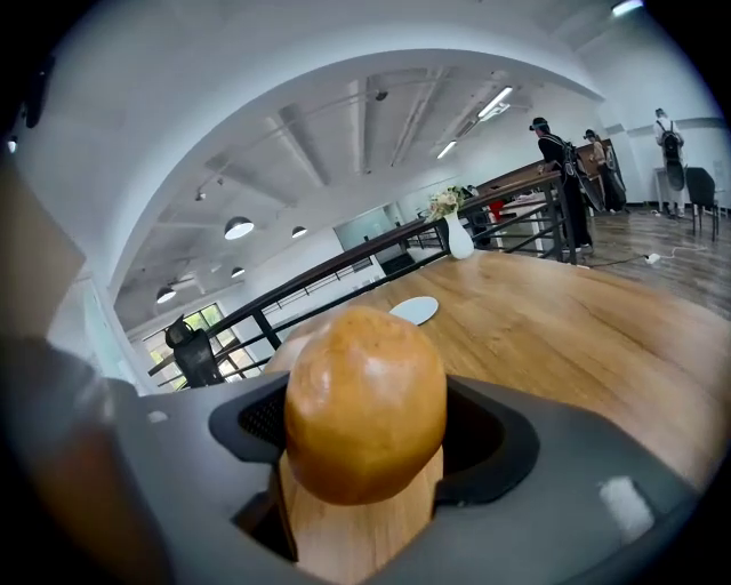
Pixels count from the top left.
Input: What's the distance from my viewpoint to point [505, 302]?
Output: 332 mm, roughly.
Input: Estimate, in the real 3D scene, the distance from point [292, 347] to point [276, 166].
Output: It comes to 4940 mm.
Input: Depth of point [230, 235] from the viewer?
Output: 2568 mm, roughly.
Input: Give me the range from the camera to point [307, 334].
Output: Looks like 706 mm.
